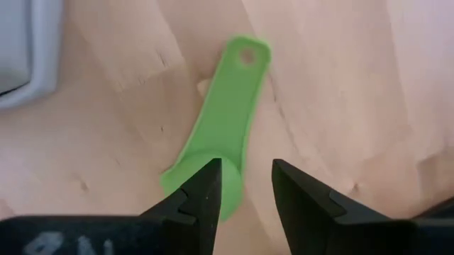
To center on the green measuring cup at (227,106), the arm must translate left.
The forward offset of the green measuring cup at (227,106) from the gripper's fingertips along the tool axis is two inches.
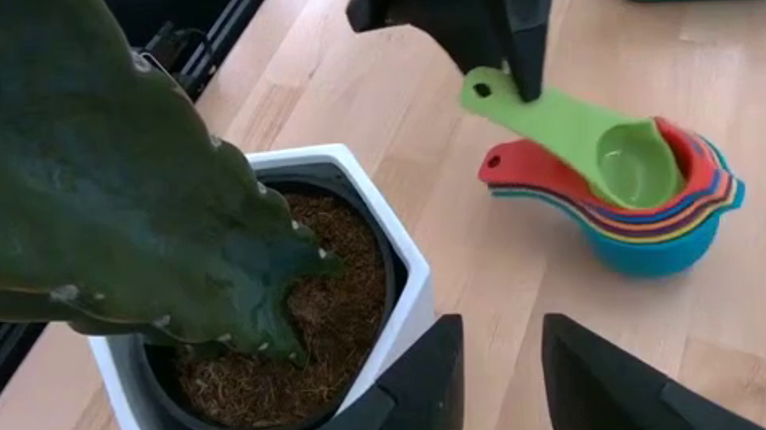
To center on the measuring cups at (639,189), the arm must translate right.
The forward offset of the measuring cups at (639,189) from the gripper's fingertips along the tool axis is seven inches.
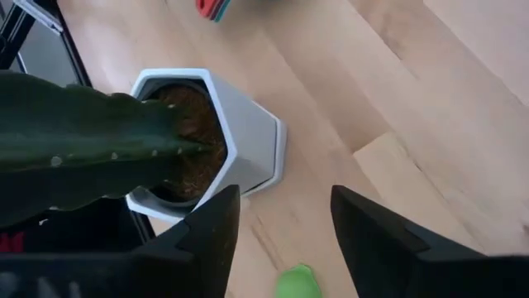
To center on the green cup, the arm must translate right.
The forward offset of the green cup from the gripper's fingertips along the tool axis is five inches.
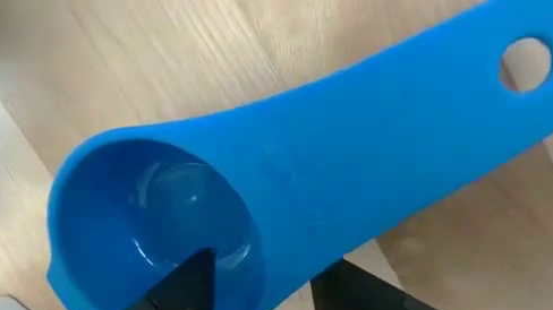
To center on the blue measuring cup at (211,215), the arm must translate left.
